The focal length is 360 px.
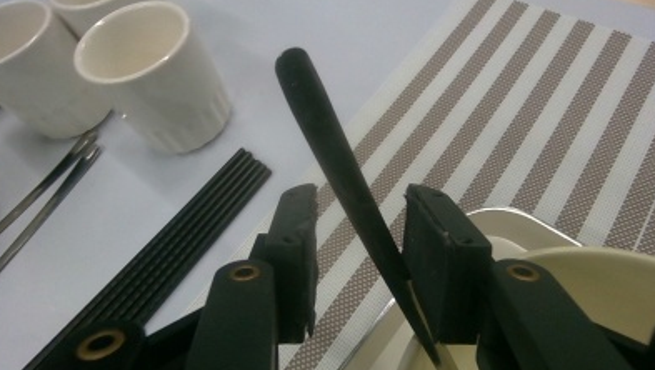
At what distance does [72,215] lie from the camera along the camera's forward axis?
224 mm

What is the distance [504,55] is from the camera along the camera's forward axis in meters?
0.244

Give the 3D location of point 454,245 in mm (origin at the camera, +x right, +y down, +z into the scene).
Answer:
(25, 12, 71)

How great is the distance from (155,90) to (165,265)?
9.3 centimetres

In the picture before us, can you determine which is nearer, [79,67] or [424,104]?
[79,67]

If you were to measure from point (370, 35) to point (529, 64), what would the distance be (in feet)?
0.361

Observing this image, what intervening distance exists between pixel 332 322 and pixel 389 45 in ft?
0.633

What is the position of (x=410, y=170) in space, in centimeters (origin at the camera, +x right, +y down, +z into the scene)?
(4.8, -0.8, 20.9)

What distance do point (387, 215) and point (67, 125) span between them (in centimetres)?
22.0

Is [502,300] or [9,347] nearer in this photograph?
[502,300]

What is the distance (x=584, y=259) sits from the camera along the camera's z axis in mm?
110

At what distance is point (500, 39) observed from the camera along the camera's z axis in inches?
9.91

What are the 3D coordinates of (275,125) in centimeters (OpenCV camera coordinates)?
(-3.4, -3.9, 23.9)

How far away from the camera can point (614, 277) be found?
0.364 ft

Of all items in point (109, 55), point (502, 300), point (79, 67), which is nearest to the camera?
point (502, 300)

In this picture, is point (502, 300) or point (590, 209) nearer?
point (502, 300)

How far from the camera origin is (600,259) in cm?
10.9

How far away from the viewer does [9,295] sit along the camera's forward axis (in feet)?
0.667

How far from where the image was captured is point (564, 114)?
216mm

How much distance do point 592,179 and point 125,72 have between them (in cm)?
27.1

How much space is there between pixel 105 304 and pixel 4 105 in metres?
0.145

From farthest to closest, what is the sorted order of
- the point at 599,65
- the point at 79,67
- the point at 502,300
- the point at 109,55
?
the point at 599,65 → the point at 109,55 → the point at 79,67 → the point at 502,300

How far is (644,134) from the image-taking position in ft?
0.664
